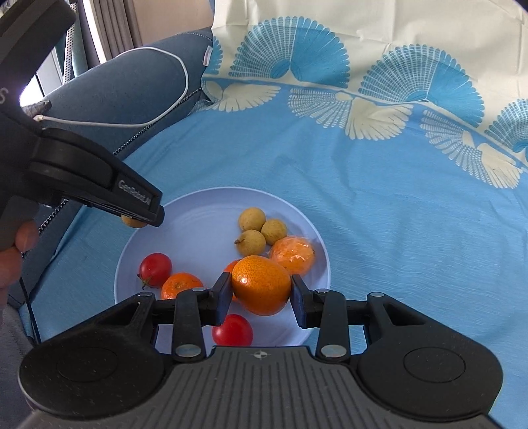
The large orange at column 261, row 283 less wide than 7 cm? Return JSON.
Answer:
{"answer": true}
